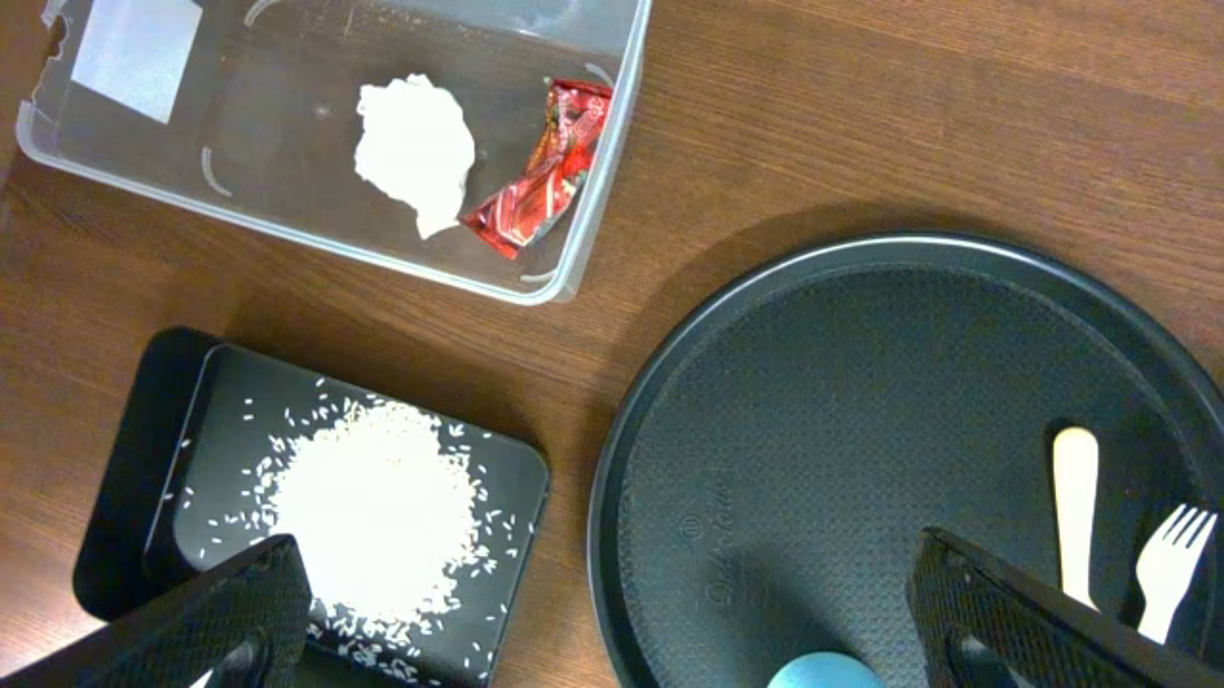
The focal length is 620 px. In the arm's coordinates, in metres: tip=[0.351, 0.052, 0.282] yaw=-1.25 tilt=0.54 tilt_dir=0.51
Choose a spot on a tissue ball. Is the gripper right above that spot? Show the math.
Tissue ball: pixel (415, 150)
Spot straight below the gripper: (667, 437)
Gap right in the picture ≈ -0.156 m
Gap up in the picture ≈ 0.177 m
Picture right, in the arm's axes = (cos(yaw), sin(yaw)) = (cos(-1.25), sin(-1.25)) = (0.315, -0.949)
Picture up, in the arm's axes = (-sin(yaw), cos(yaw)) = (0.949, 0.315)
Move = gap right * picture right + gap up * picture up = -0.156 * (0.315, -0.949) + 0.177 * (0.949, 0.315) = (0.119, 0.204) m
New position = tip + move = (0.351, 0.052) + (0.119, 0.204) = (0.470, 0.256) m
Length of the move = sqrt(0.119^2 + 0.204^2) = 0.236 m
Lined up (within 0.02 m)? 0.236 >= 0.02, so no
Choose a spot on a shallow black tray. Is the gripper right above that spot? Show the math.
Shallow black tray: pixel (174, 373)
Spot straight below the gripper: (667, 437)
Gap right in the picture ≈ -0.324 m
Gap up in the picture ≈ 0.037 m
Picture right, in the arm's axes = (cos(yaw), sin(yaw)) = (cos(-1.25), sin(-1.25)) = (0.315, -0.949)
Picture up, in the arm's axes = (-sin(yaw), cos(yaw)) = (0.949, 0.315)
Move = gap right * picture right + gap up * picture up = -0.324 * (0.315, -0.949) + 0.037 * (0.949, 0.315) = (-0.067, 0.319) m
New position = tip + move = (0.351, 0.052) + (-0.067, 0.319) = (0.284, 0.371) m
Length of the move = sqrt((-0.067)^2 + 0.319^2) = 0.326 m
Lined up (within 0.02 m)? 0.326 >= 0.02, so no
